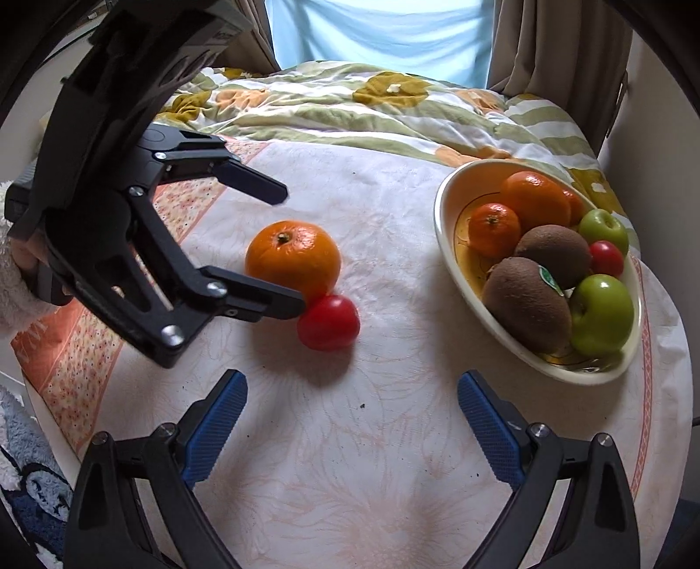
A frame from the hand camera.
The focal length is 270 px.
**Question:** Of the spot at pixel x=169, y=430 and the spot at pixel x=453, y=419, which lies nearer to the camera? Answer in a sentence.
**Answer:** The spot at pixel x=169, y=430 sits closer.

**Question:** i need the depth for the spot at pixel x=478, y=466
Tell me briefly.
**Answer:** 11.7 centimetres.

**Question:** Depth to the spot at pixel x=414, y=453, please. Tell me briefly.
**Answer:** Roughly 12.5 centimetres.

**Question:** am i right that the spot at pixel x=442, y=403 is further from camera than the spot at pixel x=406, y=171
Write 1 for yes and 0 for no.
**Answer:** 0

